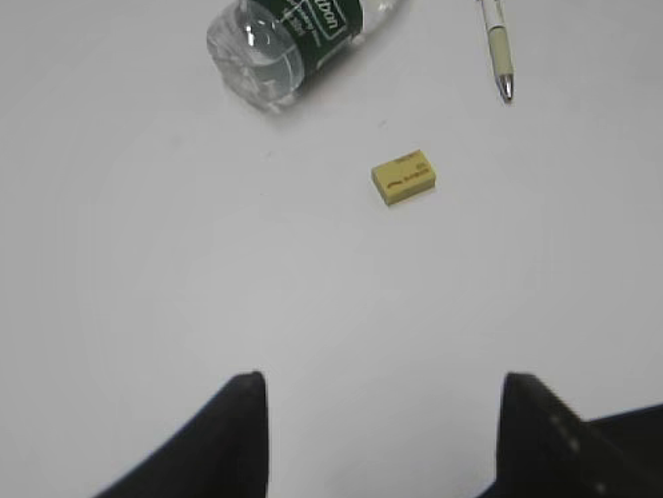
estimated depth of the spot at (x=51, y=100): 16.3 inches.
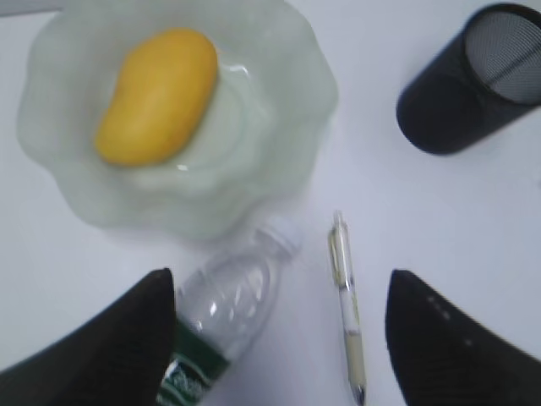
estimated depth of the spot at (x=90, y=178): 11.0 inches.
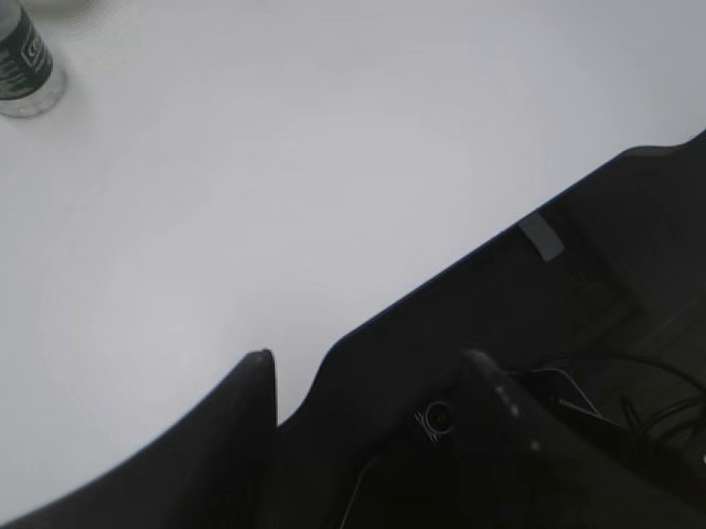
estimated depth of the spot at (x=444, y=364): 41.8 inches.
